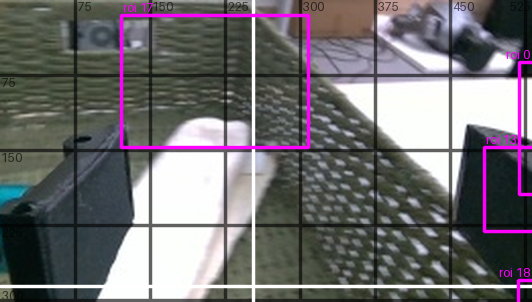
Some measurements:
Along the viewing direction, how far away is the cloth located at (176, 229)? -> 31.0 cm
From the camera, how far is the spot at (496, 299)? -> 18.6 cm
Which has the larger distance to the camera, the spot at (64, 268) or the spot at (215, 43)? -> The spot at (215, 43)
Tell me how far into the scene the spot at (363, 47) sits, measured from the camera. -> 257.2 cm
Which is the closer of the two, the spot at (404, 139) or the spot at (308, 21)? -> The spot at (404, 139)
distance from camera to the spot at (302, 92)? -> 32.1 cm
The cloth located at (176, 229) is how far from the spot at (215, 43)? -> 20.1 cm
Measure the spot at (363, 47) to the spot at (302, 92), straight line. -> 238.2 cm
